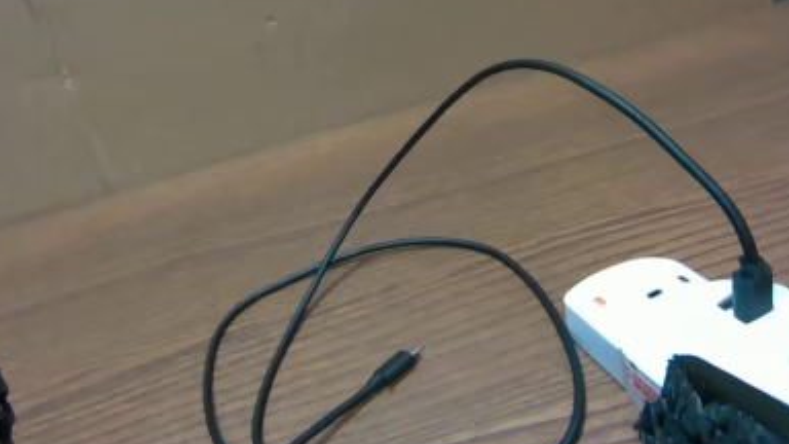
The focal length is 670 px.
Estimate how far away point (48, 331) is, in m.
0.47
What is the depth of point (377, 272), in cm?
42.6
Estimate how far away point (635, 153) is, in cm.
46.4
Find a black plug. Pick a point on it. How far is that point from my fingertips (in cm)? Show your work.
Where the fingertips would meet: at (336, 390), depth ≈ 9.5 cm
Black plug: at (750, 280), depth ≈ 25.8 cm
Forward = object depth - fingertip depth = 25.8 - 9.5 = 16.3 cm
Right of the fingertips ≈ 16.1 cm
Down from the fingertips ≈ 1.8 cm
Distance = √(forward² + right² + down²) = √(16.3² + 16.1² + 1.8²) = 23.0 cm
